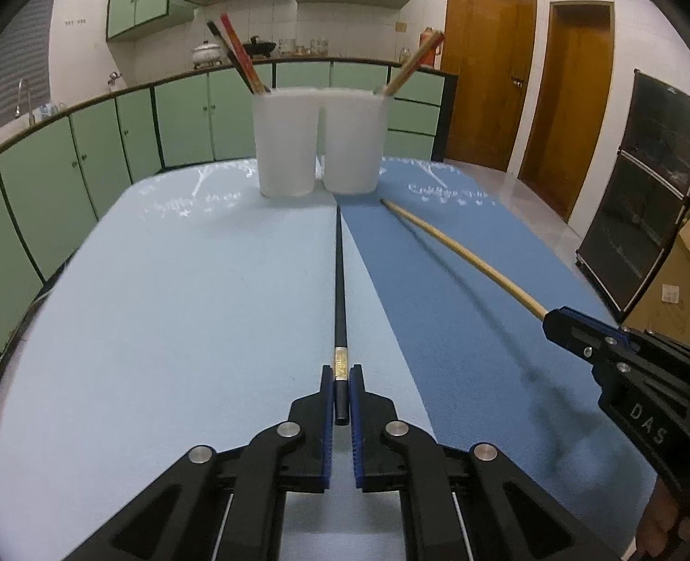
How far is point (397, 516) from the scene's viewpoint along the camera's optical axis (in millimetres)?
95

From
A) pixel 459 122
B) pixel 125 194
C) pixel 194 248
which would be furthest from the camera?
pixel 459 122

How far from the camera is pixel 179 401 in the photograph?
0.129m

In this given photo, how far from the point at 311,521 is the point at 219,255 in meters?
0.208

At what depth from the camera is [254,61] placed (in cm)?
137.8

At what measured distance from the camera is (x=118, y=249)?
230 millimetres

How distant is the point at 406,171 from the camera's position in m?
0.412

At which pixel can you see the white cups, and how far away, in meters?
(288, 143), 0.272 meters

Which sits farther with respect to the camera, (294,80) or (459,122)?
(459,122)

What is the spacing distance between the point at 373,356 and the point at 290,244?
0.127 metres

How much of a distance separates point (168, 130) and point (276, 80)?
0.889m

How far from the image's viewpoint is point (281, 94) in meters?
0.233

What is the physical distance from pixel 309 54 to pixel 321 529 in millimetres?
2166

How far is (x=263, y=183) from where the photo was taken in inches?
12.12

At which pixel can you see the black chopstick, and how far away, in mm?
(339,280), 191 mm

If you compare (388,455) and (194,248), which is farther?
(194,248)

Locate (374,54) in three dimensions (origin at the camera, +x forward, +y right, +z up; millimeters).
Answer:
(1749, 244, 1809)

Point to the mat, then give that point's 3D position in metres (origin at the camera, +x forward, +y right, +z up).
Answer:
(177, 308), at (0.180, -0.120, -0.019)

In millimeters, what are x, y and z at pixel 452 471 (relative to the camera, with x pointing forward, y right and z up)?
(60, 29, -51)

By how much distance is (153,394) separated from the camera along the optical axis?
0.423 ft
